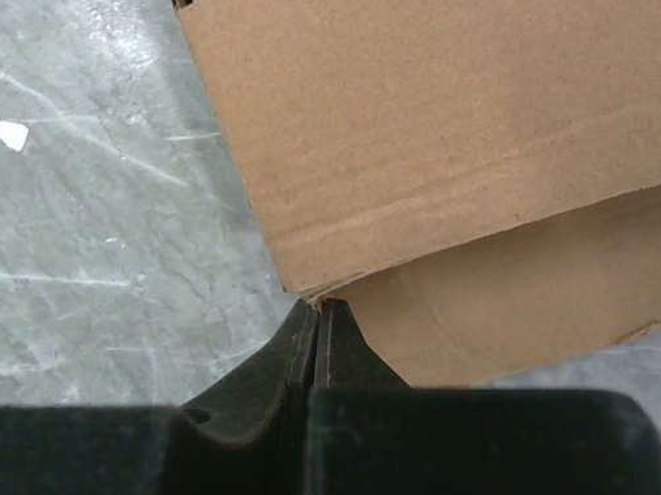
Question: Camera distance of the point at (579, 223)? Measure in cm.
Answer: 17.4 centimetres.

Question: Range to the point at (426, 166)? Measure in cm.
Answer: I'd estimate 11.5 centimetres.

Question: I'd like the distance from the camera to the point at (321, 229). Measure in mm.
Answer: Looks like 117 millimetres.

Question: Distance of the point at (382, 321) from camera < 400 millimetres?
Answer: yes

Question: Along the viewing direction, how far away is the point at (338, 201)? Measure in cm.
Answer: Estimated at 11.6 centimetres.

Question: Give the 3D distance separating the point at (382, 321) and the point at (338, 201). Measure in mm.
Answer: Straight line: 79 millimetres.

